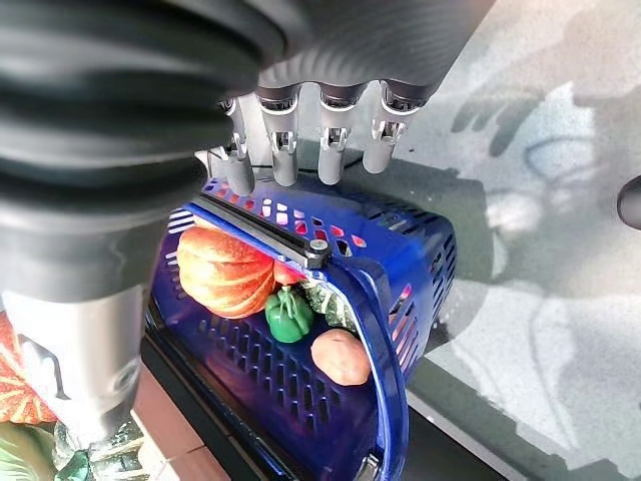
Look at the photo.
Question: Estimate the real-world distance between pixel (354,438) and pixel (396,370).
Answer: Close to 21.2 cm.

Question: nearer the camera? pixel (127,347) or pixel (140,436)
Answer: Pixel (127,347) is closer to the camera.

Question: What's the camera depth reading for pixel (547,415)?
Answer: Around 53.8 cm.

Question: Which of these is closer to the viewer: pixel (137,416) or pixel (396,370)?
Answer: Pixel (396,370) is nearer the lens.

Question: Let me know the depth of pixel (354,438).
Answer: I'd estimate 39.1 cm.

Question: Please tell me the depth of pixel (625,149) as seen from the camera.
Answer: Maybe 38.2 cm.

Question: Roughly how far is pixel (140,436) from pixel (137,416) in the actual scene?
Answer: About 3.7 cm.

